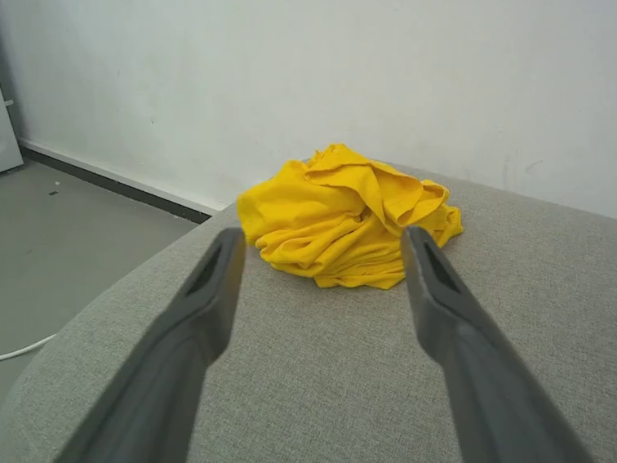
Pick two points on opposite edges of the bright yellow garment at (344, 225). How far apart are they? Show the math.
Actual span ≈ 11.1 cm
Opposite edges: (320, 286), (372, 161)
Apparent span = √((372 − 320)² + (286 − 161)²) = 135 px
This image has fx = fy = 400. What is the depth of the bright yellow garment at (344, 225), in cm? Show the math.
Distance from the camera = focal length × actual span ÷ apparent span = 400 × 11.1 ÷ 135 = 32.9 cm
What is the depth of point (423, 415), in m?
0.243
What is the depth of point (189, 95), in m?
0.932
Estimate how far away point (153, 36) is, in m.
0.908
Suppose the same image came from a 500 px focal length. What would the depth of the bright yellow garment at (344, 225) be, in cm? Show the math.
Distance from the camera = focal length × actual span ÷ apparent span = 500 × 11.1 ÷ 135 = 41.1 cm
